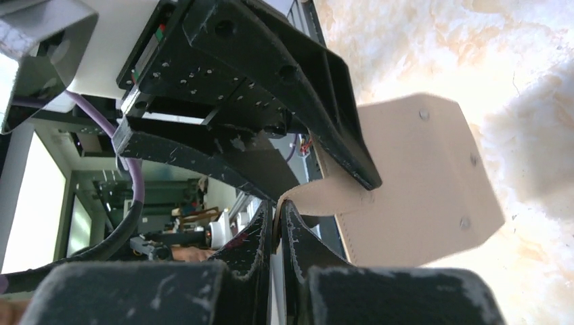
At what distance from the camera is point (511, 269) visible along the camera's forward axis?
0.252 metres

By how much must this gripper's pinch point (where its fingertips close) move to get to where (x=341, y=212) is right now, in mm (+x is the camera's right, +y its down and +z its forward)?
(33, 5, 5)

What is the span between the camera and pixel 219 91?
0.490ft

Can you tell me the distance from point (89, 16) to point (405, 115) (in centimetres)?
16.8

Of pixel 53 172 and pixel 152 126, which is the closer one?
pixel 152 126

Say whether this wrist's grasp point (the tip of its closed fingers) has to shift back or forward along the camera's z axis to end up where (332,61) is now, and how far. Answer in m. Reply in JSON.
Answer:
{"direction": "forward", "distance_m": 0.020}

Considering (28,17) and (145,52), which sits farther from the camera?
(145,52)

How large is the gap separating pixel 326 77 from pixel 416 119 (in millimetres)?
71

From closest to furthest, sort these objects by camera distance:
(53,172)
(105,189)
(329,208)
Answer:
(329,208)
(53,172)
(105,189)

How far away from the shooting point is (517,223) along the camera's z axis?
0.248m

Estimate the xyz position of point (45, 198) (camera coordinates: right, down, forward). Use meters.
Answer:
(-3.461, 0.489, 4.142)

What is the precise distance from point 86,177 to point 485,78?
626.7 cm

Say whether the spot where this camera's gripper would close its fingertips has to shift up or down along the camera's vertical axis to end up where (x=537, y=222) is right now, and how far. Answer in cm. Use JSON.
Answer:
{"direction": "down", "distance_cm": 2.6}

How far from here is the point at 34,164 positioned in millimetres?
3933

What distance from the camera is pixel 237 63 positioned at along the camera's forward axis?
0.114 m

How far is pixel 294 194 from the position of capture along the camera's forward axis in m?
0.145

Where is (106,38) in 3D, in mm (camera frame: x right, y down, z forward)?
(-74, -52, 118)

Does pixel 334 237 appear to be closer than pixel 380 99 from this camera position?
No

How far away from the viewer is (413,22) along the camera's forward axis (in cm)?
35.6

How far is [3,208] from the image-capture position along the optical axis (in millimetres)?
3406

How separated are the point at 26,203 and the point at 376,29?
480.2 cm

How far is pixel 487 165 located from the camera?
0.890 ft

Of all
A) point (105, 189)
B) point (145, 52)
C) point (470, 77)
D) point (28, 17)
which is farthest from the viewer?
point (105, 189)

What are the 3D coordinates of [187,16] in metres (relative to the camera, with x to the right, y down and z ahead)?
(-0.036, -0.053, 0.104)

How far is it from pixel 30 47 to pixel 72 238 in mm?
5836

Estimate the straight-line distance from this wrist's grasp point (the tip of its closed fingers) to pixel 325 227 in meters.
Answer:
0.402

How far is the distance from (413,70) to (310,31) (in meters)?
0.317
